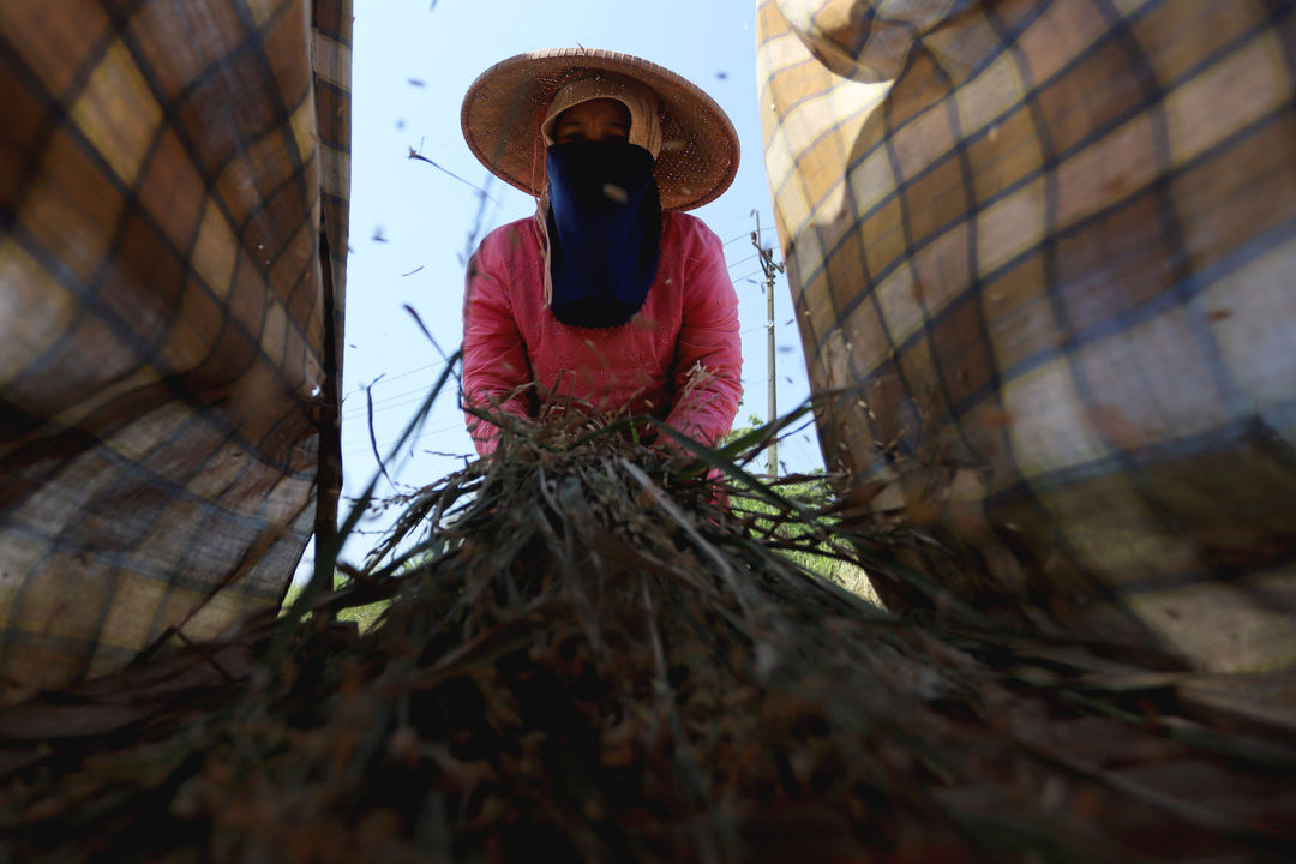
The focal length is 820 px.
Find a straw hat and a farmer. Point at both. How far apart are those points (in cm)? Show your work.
Straw hat: pixel (538, 82), depth ~ 134.4 cm
Farmer: pixel (601, 247), depth ~ 120.7 cm
Gap across the image ~ 32.2 cm
Depth gap = 134.4 - 120.7 = 13.7 cm
Total distance = sqrt(gap across the image**2 + depth gap**2) = sqrt(32.2**2 + 13.7**2) = 35.0 cm
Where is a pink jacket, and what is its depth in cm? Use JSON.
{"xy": [610, 359], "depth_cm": 126.6}
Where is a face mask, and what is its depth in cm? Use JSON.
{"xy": [601, 231], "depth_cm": 121.1}
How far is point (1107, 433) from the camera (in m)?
0.55
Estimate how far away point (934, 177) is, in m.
0.65
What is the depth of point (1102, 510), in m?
0.56
